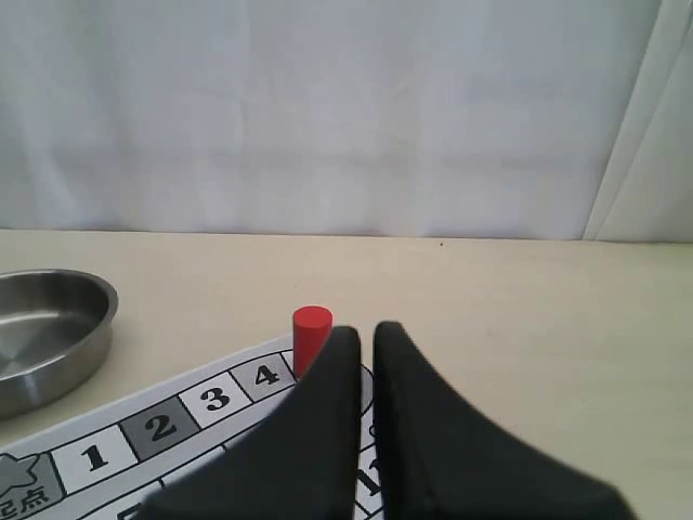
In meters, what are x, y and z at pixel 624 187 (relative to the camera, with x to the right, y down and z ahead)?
(0.357, -0.065, 0.690)

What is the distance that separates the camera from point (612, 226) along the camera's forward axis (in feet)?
2.373

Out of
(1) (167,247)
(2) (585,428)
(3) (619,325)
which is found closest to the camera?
(2) (585,428)

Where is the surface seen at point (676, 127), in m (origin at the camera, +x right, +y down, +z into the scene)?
(0.395, -0.134, 0.645)

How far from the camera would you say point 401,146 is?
0.666 metres

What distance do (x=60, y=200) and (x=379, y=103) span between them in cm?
43.7

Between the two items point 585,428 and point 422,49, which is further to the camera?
point 422,49

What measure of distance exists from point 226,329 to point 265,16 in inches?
13.16

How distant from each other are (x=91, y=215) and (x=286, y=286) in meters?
0.310

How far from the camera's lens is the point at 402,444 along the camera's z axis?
7.1 cm

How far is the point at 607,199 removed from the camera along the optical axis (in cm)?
70.0

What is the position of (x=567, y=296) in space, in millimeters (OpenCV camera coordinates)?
(249, 64, 602)

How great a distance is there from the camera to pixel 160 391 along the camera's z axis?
439 millimetres

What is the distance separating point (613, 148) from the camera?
664 millimetres

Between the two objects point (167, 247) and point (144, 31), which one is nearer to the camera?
point (144, 31)

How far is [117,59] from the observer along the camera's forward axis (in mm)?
604

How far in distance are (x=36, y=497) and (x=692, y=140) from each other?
0.750 meters

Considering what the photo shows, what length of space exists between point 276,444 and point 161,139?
0.648 meters

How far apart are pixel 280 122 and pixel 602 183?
415 mm

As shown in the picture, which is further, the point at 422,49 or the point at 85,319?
the point at 422,49

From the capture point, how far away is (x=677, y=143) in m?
0.657

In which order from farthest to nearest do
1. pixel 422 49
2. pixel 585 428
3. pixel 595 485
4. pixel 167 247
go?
pixel 167 247
pixel 422 49
pixel 585 428
pixel 595 485

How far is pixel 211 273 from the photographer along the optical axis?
2.047 ft
